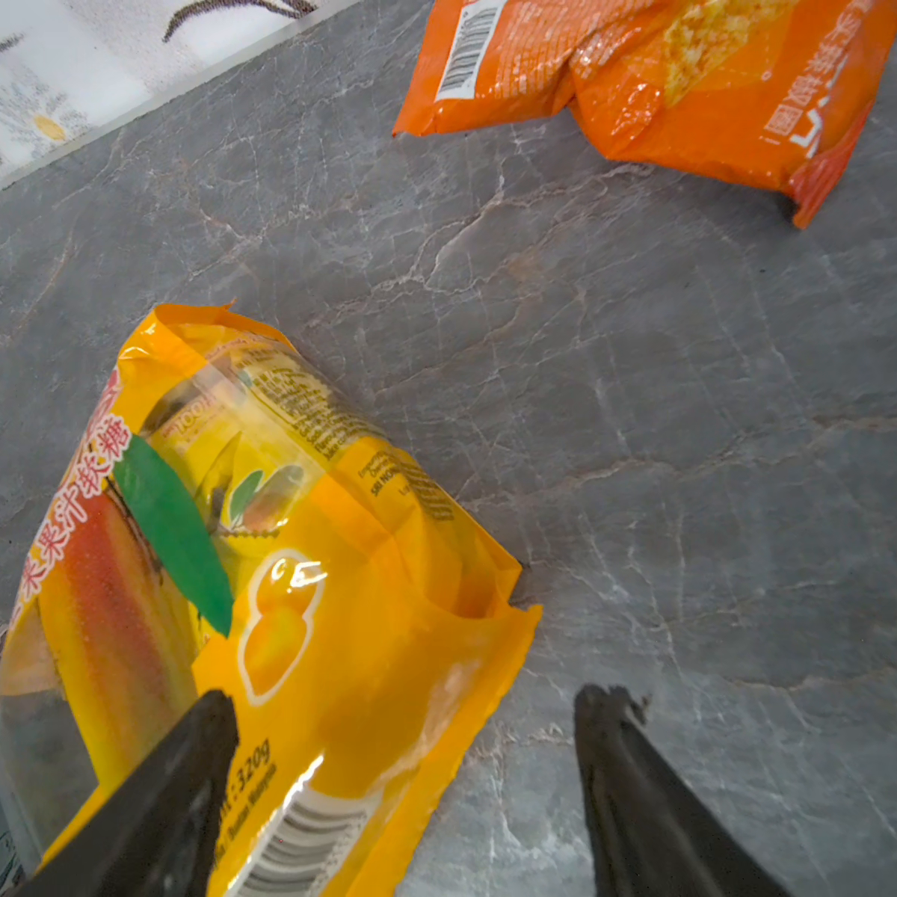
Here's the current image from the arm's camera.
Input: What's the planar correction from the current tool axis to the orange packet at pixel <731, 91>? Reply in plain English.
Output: Aligning the claw with the orange packet at pixel <731, 91> in gripper coordinates takes 88 millimetres to the right and 104 millimetres up.
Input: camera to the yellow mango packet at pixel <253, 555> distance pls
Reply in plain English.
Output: Looks like 129 millimetres.
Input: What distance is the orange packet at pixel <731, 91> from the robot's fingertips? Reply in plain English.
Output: Roughly 166 millimetres.
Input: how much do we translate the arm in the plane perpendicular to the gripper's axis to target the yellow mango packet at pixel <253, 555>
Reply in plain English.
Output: Shift it 36 millimetres to the left and 5 millimetres up.
